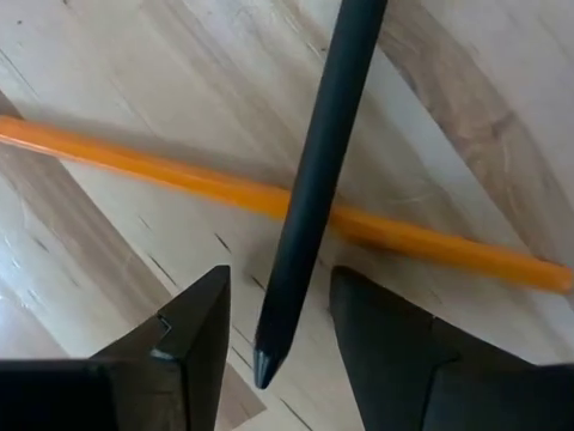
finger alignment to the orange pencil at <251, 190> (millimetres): 11 to the left, then 27 up
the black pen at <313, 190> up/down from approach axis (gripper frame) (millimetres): 30 up
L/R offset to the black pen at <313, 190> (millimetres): 4 to the right
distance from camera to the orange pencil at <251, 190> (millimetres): 103
